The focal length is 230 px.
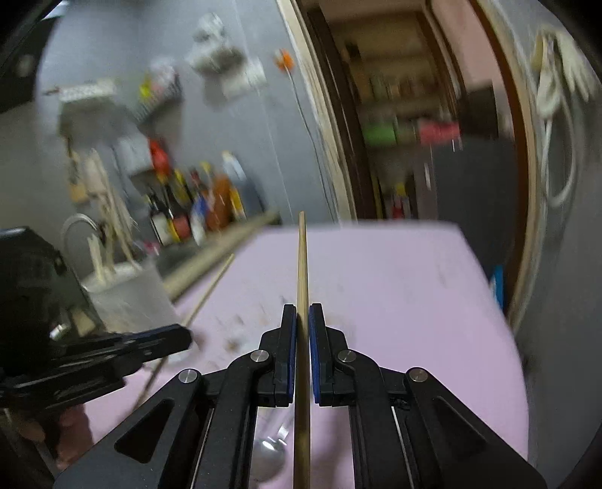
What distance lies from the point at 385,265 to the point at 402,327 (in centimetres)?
12.9

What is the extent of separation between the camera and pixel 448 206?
87.2 cm

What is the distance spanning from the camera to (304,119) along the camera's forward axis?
62.8cm

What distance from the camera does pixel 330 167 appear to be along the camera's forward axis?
0.680 meters

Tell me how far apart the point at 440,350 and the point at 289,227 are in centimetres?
69.1

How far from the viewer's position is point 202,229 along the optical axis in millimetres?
742

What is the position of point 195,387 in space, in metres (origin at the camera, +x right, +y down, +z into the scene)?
(-0.033, 0.044, 0.060)

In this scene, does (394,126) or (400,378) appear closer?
(400,378)

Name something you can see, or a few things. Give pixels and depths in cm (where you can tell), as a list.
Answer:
- faucet [80,217]
- open doorway [414,132]: 147.0 cm
- metal spoon [269,450]

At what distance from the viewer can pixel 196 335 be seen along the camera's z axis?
28.1cm

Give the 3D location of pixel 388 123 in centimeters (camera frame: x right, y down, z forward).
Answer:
(71.0, -100.6, 153.2)

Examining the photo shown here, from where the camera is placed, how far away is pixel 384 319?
0.756ft

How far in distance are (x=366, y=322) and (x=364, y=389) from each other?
0.185 m

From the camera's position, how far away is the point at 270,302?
0.315 metres

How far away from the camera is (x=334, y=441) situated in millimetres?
125

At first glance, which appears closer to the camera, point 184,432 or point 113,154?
point 184,432

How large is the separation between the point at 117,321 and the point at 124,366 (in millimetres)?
168

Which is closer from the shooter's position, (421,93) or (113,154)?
(113,154)
